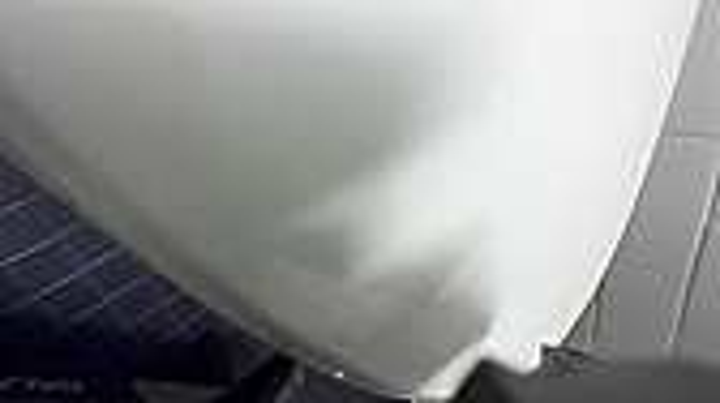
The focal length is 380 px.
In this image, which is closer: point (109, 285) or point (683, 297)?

Point (683, 297).

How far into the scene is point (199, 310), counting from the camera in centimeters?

60.9 cm.

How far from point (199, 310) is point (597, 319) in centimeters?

58.3 cm.

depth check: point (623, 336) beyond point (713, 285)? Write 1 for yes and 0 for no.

1

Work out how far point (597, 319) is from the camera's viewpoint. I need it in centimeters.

51.6 cm.

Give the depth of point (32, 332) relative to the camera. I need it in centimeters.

46.2 cm.

